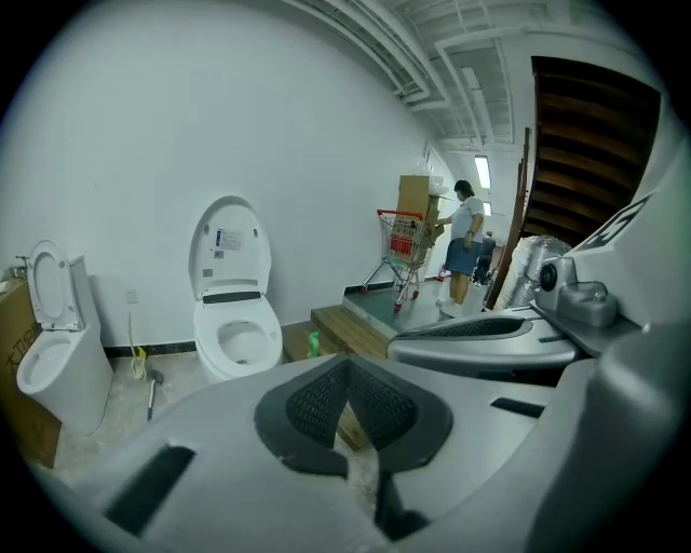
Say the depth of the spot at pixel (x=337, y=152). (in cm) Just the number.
105.0
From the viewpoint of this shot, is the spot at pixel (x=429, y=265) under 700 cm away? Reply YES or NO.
YES
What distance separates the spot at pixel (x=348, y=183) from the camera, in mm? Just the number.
1193
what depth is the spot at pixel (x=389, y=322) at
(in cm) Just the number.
129.0
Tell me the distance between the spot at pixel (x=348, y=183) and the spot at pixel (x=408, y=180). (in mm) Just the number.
581
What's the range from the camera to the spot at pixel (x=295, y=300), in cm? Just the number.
125.0
